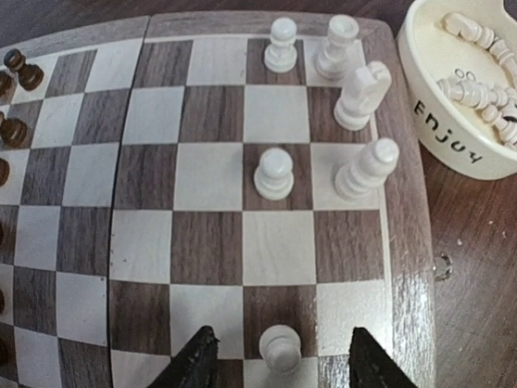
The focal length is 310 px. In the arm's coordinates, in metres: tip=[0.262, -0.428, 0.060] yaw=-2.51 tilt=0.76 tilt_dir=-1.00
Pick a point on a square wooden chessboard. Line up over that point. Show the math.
Square wooden chessboard: pixel (137, 222)
Where the gripper would land: (282, 336)
Gap right in the image ≈ -0.063 m
Gap up in the image ≈ 0.043 m
Image right, in the arm's axes = (cos(yaw), sin(yaw)) = (cos(-2.51), sin(-2.51)) = (-0.807, -0.590)
Image up, in the arm's axes = (-sin(yaw), cos(yaw)) = (0.590, -0.807)
Move = gap right × image right + gap up × image up = -0.063 × (-0.807, -0.590) + 0.043 × (0.590, -0.807) = (0.076, 0.002) m
Target = tip + move = (0.262, -0.428) + (0.076, 0.002) = (0.338, -0.426) m
Length of the move = √(0.076² + 0.002²) = 0.076 m
Lined up already (within 0.02 m)? 0.076 ≥ 0.02, so no
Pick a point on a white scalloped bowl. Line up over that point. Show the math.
White scalloped bowl: pixel (452, 132)
Where the gripper would land: (282, 336)
Gap right in the image ≈ 0.086 m
Gap up in the image ≈ 0.091 m
Image right, in the arm's axes = (cos(yaw), sin(yaw)) = (cos(-2.51), sin(-2.51)) = (-0.807, -0.590)
Image up, in the arm's axes = (-sin(yaw), cos(yaw)) = (0.590, -0.807)
Move = gap right × image right + gap up × image up = 0.086 × (-0.807, -0.590) + 0.091 × (0.590, -0.807) = (-0.016, -0.124) m
Target = tip + move = (0.262, -0.428) + (-0.016, -0.124) = (0.246, -0.552) m
Length of the move = √((-0.016)² + (-0.124)²) = 0.125 m
Lined up already (within 0.02 m)? 0.125 ≥ 0.02, so no
